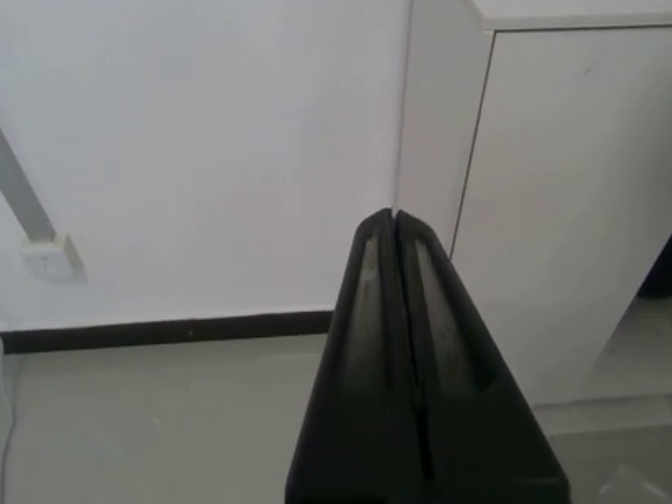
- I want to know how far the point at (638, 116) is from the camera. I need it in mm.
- The z-distance from the camera to the point at (638, 116) is 443 mm.
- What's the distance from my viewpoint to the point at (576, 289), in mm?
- The point at (576, 289) lies at roughly 616 mm from the camera.
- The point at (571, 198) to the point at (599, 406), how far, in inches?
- A string stretched from the point at (571, 198) to the point at (599, 406) would measure 24.8 in.
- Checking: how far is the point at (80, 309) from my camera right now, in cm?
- The point at (80, 309) appears at a camera distance of 99.5 cm.
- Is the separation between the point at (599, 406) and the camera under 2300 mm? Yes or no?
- yes
